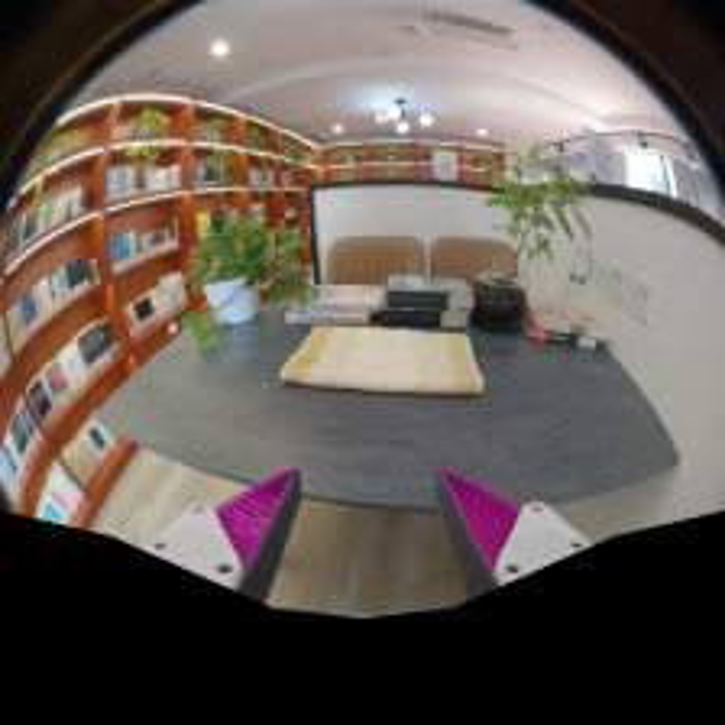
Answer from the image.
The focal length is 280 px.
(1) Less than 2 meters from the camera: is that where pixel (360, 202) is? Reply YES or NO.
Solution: YES
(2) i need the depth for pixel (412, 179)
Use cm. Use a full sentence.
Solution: The distance from the camera to pixel (412, 179) is 137.5 centimeters.
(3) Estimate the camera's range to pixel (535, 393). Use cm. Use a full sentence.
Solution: In this image, the depth of pixel (535, 393) is roughly 41.6 centimeters.
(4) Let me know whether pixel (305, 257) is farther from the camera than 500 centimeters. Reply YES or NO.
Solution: NO
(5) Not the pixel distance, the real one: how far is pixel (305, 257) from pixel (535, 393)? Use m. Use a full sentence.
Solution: The segment joining pixel (305, 257) and pixel (535, 393) has a length of 3.564 meters.
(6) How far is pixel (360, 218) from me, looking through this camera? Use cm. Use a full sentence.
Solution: The range from the camera to pixel (360, 218) is 153.6 centimeters.
